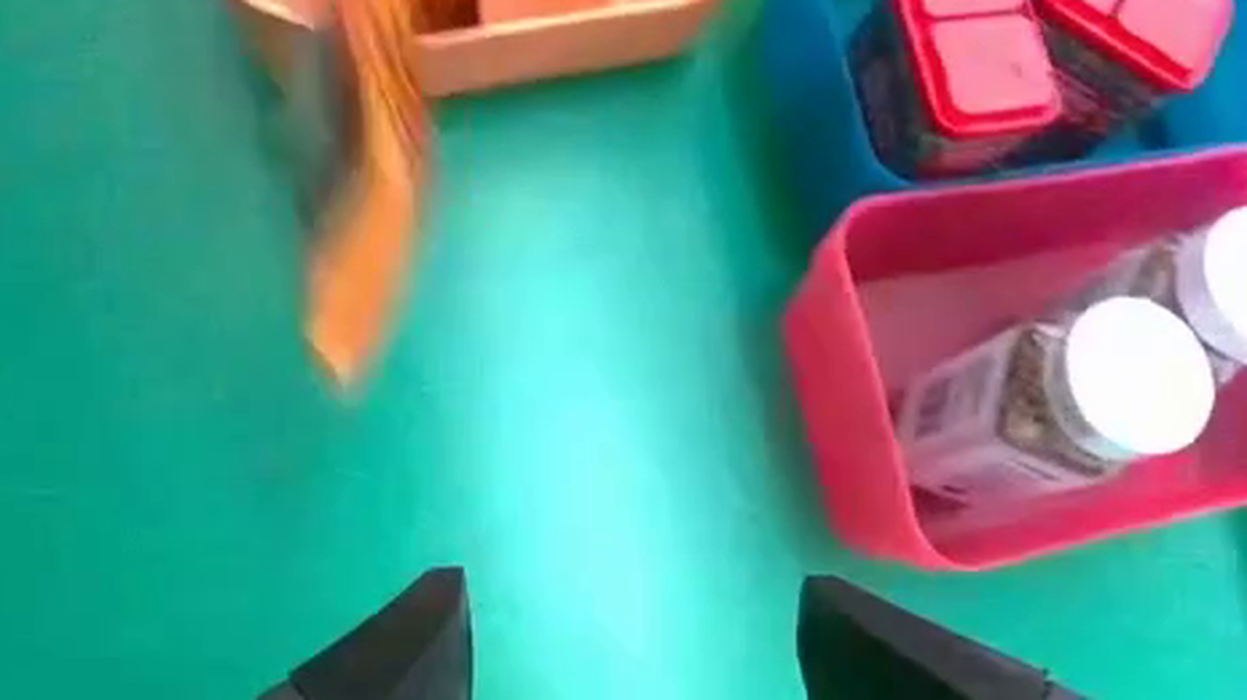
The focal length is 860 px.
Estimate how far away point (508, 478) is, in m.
0.33
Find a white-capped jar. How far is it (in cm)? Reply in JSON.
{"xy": [1076, 398], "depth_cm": 24.5}
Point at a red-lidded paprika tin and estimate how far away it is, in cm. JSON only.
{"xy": [945, 49], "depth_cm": 29.2}
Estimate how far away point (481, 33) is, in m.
0.30
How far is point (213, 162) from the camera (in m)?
0.34
